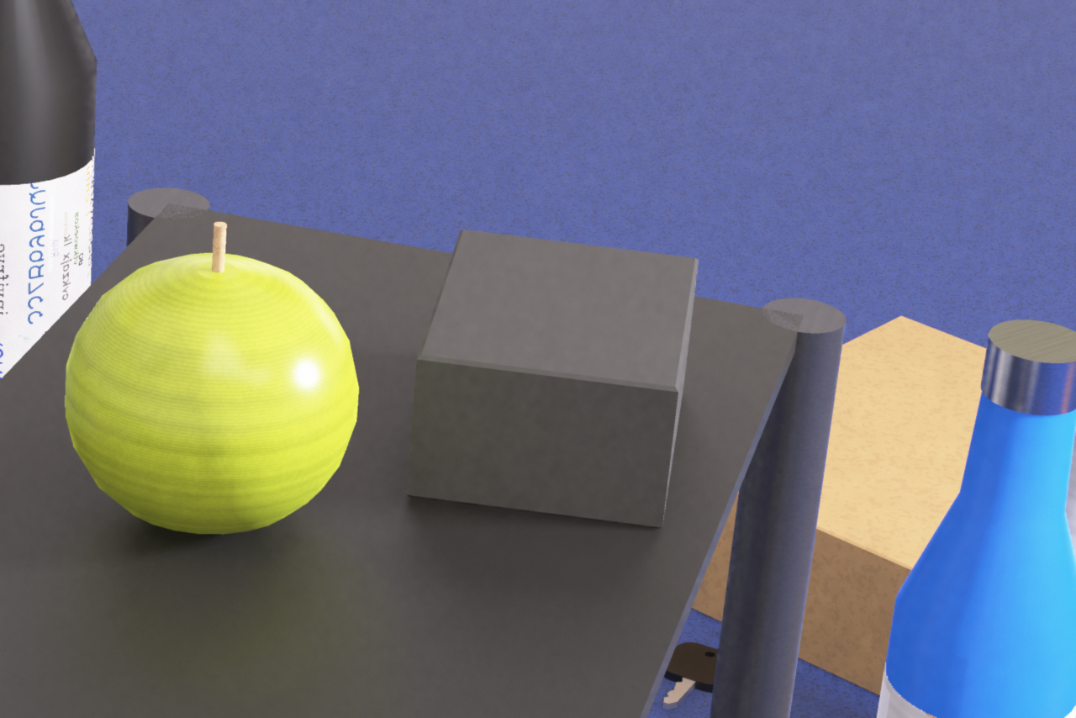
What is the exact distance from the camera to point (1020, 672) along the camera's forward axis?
3.087 feet

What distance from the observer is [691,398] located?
28.76 inches

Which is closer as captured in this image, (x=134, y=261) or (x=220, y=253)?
(x=220, y=253)

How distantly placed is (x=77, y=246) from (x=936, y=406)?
1.163 feet

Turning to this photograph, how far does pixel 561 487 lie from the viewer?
66.8 cm

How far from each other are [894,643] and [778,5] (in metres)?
1.005

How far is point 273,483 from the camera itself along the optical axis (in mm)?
629

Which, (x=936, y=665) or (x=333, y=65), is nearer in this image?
(x=936, y=665)

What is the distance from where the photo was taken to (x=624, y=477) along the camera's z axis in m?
0.666

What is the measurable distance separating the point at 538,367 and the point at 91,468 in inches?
3.75

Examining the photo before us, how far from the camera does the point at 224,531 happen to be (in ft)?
2.097

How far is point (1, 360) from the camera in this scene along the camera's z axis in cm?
120.4

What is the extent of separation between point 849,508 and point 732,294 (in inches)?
13.05

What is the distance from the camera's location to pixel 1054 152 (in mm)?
1733

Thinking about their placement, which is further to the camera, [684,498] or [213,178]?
[213,178]

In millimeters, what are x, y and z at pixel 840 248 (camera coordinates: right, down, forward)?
(152, -56, 1582)

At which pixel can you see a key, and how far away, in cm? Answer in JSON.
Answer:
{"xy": [690, 672], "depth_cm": 118.4}

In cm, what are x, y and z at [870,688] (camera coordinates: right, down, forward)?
(12.5, 12.4, 118.8)
